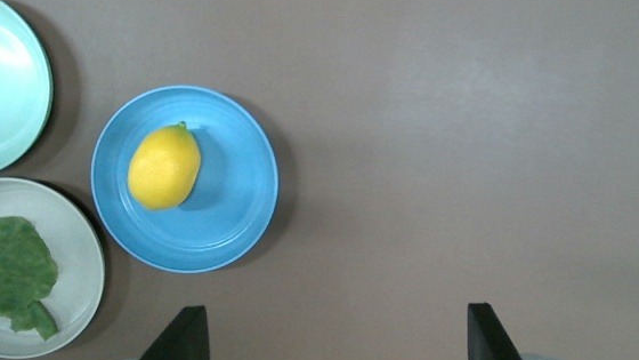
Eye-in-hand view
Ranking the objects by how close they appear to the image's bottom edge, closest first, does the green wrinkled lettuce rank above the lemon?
Yes
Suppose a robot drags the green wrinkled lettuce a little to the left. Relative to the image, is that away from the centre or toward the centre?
Away from the centre
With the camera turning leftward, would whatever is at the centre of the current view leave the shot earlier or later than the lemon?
Earlier
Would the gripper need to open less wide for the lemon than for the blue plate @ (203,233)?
Yes
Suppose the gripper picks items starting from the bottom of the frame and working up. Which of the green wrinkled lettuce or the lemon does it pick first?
The green wrinkled lettuce
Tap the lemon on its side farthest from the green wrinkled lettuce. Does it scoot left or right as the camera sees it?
Left
